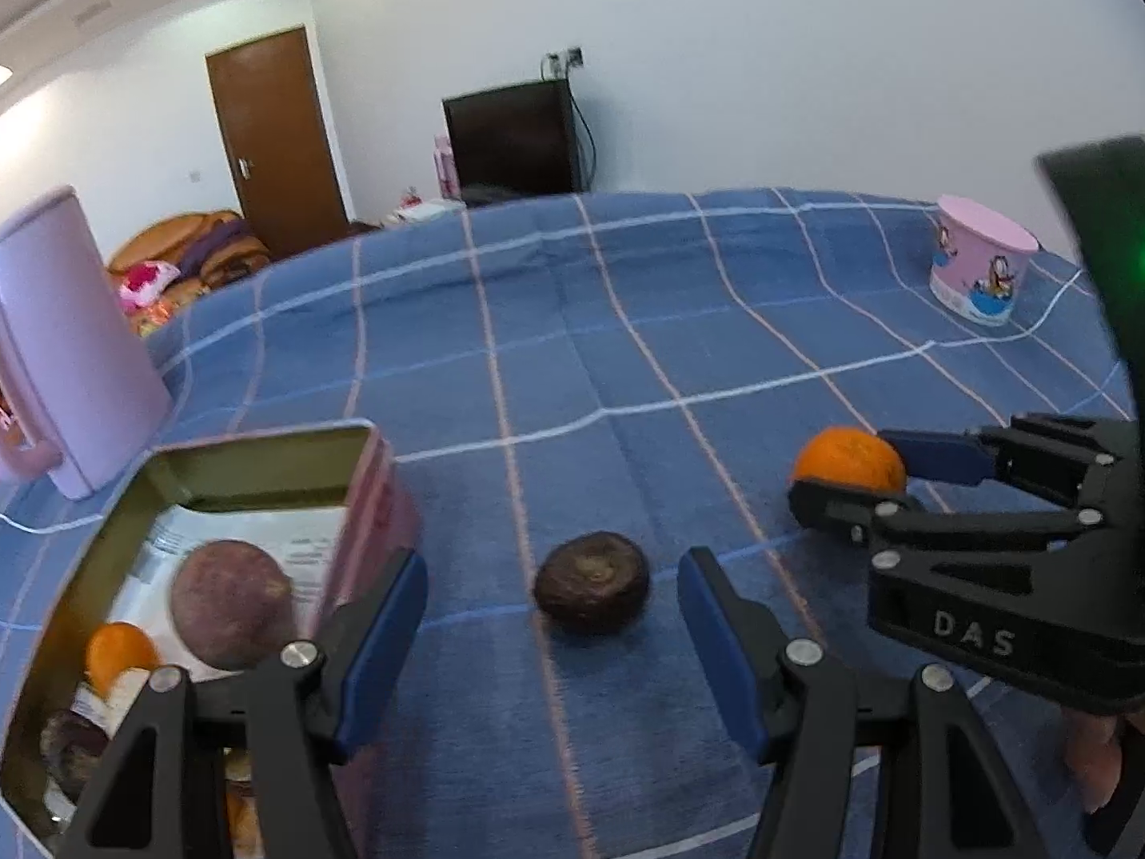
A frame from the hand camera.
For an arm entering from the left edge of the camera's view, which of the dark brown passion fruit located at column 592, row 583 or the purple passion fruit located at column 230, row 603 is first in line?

the purple passion fruit

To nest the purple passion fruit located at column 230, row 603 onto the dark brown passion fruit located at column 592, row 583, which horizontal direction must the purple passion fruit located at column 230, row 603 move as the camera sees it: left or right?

right

